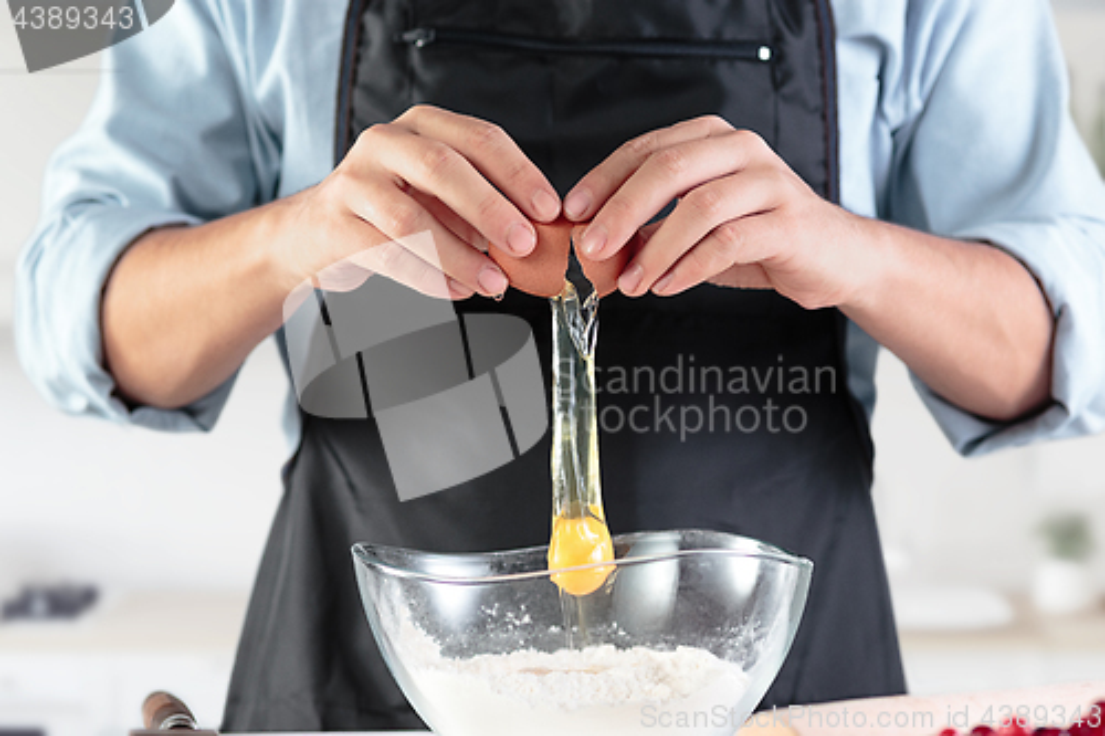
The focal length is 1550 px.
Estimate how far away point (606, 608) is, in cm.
60.1
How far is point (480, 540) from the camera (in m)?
0.82
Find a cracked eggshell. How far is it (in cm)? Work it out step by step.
Location: (555, 261)
Edge pixels: (489, 255), (628, 261)
Size in pixels = sqrt((628 - 489)^2 + (261 - 255)^2) = 139 px
Physical size ≈ 5.6 cm
Depth = focal length * physical size / size in pixels = 1550 * 5.6 / 139 = 62.4 cm
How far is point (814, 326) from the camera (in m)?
0.85
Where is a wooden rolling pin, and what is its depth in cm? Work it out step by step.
Location: (169, 717)
Edge pixels: (142, 710), (217, 734)
Size in pixels = sqrt((217 - 142)^2 + (734 - 710)^2) = 79 px
Physical size ≈ 3.1 cm
Depth = focal length * physical size / size in pixels = 1550 * 3.1 / 79 = 60.8 cm
